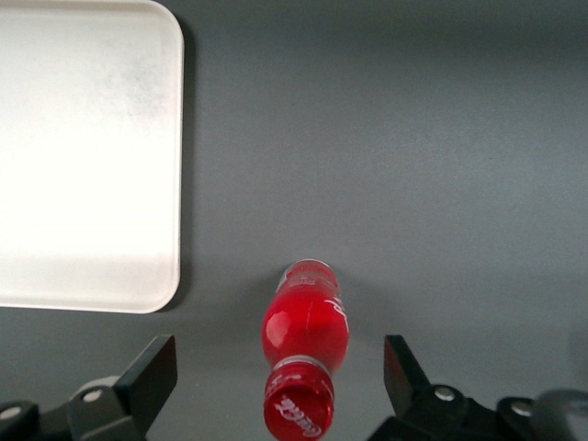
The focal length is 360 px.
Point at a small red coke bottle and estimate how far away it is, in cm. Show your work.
Pixel: (305, 334)
Endpoints: (264, 350), (345, 350)
Apparent span = 345 - 264 = 81 px
Real span: about 4.3 cm
Distance = focal length * real span / apparent span = 360 * 4.3 / 81 = 19.1 cm
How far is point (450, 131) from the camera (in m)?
0.304
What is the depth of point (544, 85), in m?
0.300
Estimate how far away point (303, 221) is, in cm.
31.2
